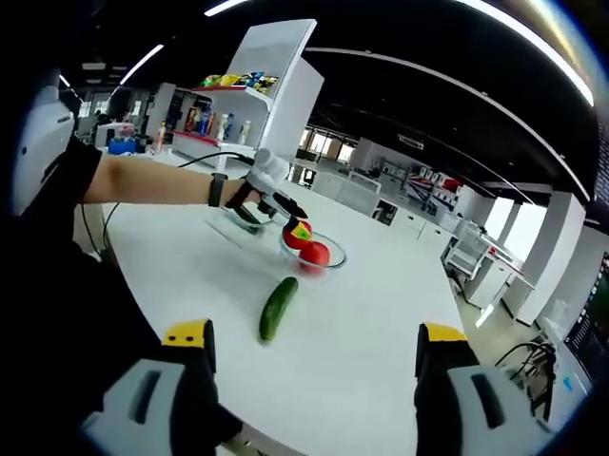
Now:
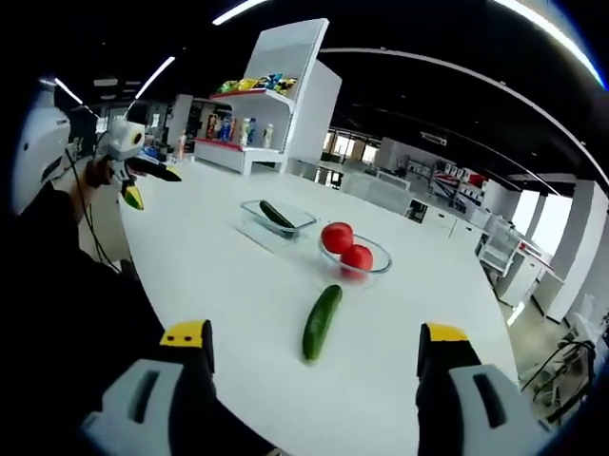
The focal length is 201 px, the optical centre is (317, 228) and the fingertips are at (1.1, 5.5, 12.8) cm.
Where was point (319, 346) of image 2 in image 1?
[273, 329]
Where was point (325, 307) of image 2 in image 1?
[281, 296]
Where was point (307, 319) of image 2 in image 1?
[264, 306]
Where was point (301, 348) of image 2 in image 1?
[257, 330]
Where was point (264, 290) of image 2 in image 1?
[228, 279]
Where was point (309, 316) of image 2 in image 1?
[266, 303]
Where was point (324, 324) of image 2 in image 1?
[279, 310]
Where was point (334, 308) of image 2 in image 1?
[289, 297]
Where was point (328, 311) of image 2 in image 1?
[284, 299]
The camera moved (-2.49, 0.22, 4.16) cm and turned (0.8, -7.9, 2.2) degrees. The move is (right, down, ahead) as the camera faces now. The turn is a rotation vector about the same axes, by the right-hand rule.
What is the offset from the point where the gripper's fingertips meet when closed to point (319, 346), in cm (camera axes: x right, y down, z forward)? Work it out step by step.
Same point in image 1: (273, 329)
Lens distortion: too large to triangulate
Depth ≈ 23.4 cm
Right of the camera ≈ 0.3 cm
Down from the camera ≈ 15.6 cm
From the fingertips = (right, down, depth) − fingertips = (0.3, 15.6, 23.4) − (1.1, 5.5, 12.8) = (-0.8, 10.1, 10.6) cm
Between the fingers? no
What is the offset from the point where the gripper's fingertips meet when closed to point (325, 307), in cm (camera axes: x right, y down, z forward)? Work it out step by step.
Same point in image 1: (281, 296)
Lens distortion: too large to triangulate
Depth ≈ 29.0 cm
Right of the camera ≈ 1.3 cm
Down from the camera ≈ 12.0 cm
From the fingertips = (right, down, depth) − fingertips = (1.3, 12.0, 29.0) − (1.1, 5.5, 12.8) = (0.2, 6.5, 16.2) cm
Between the fingers? no
